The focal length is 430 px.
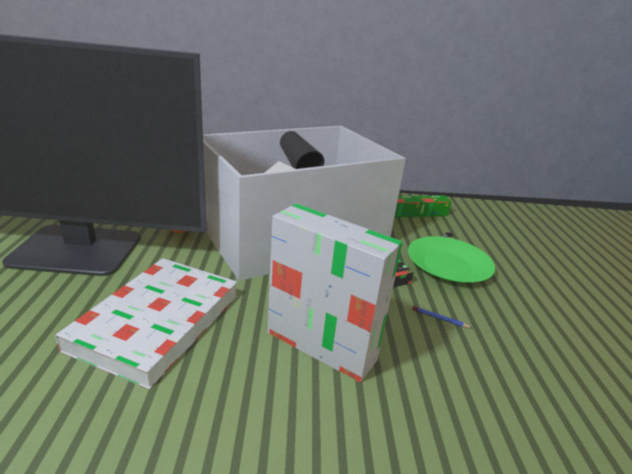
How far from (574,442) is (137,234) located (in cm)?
89.1

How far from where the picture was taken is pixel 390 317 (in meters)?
0.803

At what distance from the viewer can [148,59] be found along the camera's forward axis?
717mm

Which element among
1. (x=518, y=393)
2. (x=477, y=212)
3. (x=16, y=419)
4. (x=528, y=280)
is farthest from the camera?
(x=477, y=212)

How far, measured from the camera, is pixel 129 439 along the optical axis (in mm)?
544

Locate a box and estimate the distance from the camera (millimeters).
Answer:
(422, 206), 1183 millimeters

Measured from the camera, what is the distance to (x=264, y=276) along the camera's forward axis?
0.883 metres

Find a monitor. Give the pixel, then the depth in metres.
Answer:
[98,148], 0.793 metres

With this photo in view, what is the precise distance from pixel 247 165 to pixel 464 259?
0.557m

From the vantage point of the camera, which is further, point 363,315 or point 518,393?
point 518,393

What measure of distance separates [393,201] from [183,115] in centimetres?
48.2

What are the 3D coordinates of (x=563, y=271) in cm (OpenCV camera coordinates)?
(57.8, 8.0, 100.7)

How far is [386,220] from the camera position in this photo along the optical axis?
3.267 feet

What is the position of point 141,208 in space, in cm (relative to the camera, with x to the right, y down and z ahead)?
(-34.5, -5.5, 85.1)

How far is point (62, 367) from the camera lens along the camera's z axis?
634 millimetres

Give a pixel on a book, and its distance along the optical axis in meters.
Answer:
(148, 321), 0.686 meters

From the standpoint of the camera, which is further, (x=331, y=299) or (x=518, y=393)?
(x=518, y=393)

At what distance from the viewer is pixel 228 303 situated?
0.794 m

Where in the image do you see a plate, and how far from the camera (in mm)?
(451,259), 1001 mm

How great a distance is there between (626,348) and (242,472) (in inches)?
27.84

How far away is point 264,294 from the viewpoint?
830 mm
